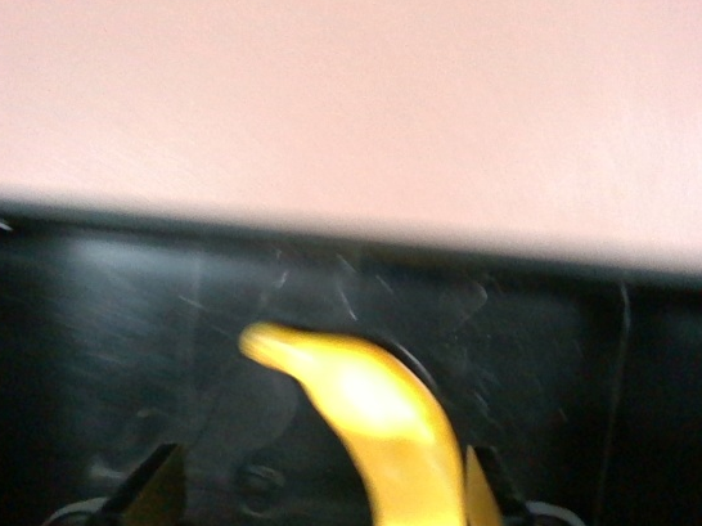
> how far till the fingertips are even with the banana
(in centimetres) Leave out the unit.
2.4
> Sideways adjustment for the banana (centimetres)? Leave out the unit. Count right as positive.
+2.2
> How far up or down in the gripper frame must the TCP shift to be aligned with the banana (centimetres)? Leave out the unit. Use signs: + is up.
+0.9
